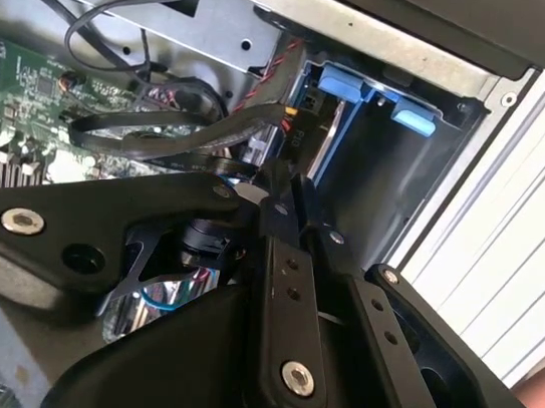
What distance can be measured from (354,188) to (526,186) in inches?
6.71

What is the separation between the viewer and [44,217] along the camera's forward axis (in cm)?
7.6

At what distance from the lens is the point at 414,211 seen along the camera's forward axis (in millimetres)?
172

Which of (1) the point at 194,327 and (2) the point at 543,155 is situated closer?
(1) the point at 194,327

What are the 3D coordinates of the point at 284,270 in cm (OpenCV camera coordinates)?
(0.3, 1.5, 9.3)

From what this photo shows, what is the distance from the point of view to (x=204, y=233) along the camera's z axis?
4.29 inches

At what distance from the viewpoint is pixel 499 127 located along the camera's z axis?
5.58 inches

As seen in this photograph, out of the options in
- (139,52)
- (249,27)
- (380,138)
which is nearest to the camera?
(249,27)

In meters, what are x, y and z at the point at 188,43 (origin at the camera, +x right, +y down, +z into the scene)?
(-0.043, -0.082, 0.203)

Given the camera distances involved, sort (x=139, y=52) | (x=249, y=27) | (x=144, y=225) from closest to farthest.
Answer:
(x=144, y=225), (x=249, y=27), (x=139, y=52)

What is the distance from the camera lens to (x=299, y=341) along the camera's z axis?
7.4cm

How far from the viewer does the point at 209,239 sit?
11.1 cm

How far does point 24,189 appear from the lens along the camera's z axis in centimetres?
7.9

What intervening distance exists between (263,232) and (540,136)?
0.964 ft

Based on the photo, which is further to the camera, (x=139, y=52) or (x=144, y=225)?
(x=139, y=52)

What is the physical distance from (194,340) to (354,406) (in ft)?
0.108

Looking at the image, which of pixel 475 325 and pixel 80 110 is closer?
pixel 80 110

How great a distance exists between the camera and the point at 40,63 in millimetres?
292

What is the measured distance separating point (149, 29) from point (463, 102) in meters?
0.153

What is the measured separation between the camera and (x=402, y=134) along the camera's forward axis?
0.712 ft

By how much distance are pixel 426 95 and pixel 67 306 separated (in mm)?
142

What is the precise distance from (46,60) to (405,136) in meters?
0.261

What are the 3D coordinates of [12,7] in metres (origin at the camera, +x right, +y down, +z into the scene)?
(-0.190, -0.144, 0.286)
